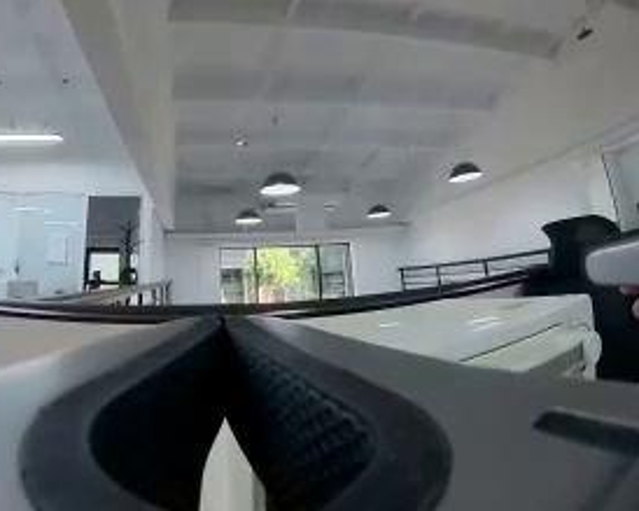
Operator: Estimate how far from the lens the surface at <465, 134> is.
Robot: Around 6.6 meters.
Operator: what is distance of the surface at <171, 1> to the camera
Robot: Around 2.7 meters.
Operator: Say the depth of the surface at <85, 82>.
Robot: Around 3.6 meters.
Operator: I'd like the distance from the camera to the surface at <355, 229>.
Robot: Around 7.1 meters.
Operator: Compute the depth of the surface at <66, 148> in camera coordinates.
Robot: Around 4.3 meters.
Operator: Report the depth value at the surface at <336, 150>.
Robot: Around 6.4 meters.
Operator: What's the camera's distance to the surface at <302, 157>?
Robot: Around 6.5 meters.
